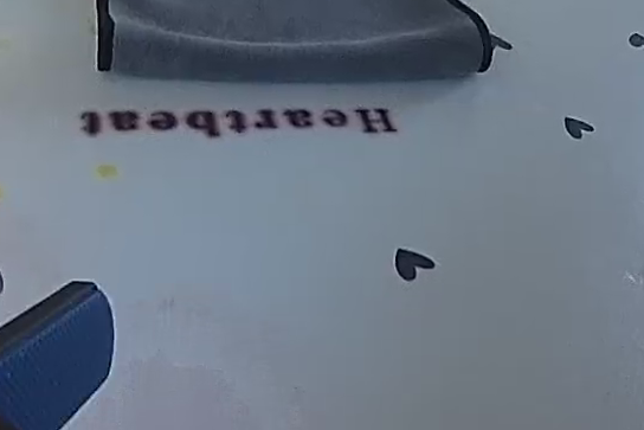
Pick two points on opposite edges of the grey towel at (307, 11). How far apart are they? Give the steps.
Real size ~ 29.4 cm
Edges: (98, 13), (473, 11)
Size in pixels = sqrt((473 - 98)**2 + (13 - 11)**2) = 375 px
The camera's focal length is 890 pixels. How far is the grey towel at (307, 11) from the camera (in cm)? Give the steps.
Depth = focal length * real size / size in pixels = 890 * 29.4 / 375 = 69.8 cm
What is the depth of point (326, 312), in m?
0.48
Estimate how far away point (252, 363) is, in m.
0.44
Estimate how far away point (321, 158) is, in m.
0.58
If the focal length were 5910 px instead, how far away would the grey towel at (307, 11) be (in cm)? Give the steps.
Depth = focal length * real size / size in pixels = 5910 * 29.4 / 375 = 463.3 cm
